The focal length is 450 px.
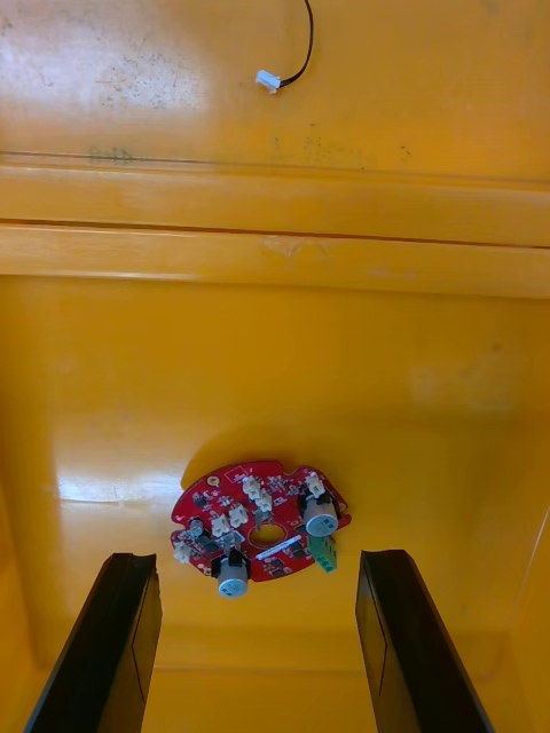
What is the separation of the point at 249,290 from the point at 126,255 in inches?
3.01

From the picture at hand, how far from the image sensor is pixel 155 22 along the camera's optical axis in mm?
166

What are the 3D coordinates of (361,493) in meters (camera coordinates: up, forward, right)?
(-0.074, 0.241, 0.052)

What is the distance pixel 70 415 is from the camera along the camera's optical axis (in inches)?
8.88

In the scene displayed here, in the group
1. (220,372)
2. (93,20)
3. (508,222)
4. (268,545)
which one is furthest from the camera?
(268,545)

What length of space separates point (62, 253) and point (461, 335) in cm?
17.0

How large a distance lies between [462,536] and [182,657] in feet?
0.639

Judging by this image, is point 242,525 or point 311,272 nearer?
point 311,272

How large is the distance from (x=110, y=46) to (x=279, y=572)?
26.3cm

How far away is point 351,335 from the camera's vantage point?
20.9 centimetres

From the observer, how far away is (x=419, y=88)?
0.567ft

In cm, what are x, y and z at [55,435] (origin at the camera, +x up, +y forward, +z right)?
(-4.1, 23.0, -10.7)

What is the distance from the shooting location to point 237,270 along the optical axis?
13.4 centimetres

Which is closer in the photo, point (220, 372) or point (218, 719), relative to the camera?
point (220, 372)

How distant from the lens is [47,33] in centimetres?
16.7

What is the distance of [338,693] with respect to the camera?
29.0 centimetres

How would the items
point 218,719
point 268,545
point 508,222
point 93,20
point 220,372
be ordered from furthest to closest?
point 218,719
point 268,545
point 220,372
point 93,20
point 508,222

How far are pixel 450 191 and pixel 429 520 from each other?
0.188 metres

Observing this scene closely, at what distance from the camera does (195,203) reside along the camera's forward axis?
12.8 cm

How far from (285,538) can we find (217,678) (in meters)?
0.130

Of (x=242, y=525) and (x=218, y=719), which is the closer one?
(x=242, y=525)

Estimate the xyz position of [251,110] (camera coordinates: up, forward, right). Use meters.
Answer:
(0.096, 0.176, -0.005)

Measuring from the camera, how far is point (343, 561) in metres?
0.259
